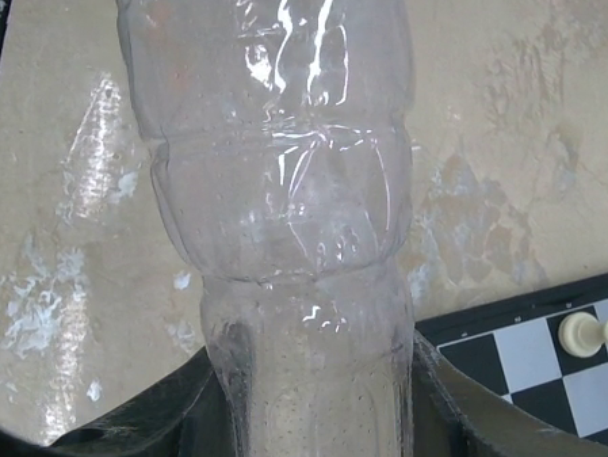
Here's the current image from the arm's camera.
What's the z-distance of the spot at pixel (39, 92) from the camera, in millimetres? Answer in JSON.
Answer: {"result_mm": 297}
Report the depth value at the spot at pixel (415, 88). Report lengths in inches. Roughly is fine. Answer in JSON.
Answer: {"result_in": 14}
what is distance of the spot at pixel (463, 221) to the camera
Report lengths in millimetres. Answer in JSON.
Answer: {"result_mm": 328}
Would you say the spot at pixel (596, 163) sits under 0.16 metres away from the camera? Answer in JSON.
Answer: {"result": false}
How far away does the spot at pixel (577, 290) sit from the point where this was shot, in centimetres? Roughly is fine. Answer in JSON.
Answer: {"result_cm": 31}
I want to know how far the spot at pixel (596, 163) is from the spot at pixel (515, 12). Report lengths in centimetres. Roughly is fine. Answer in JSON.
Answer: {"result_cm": 12}
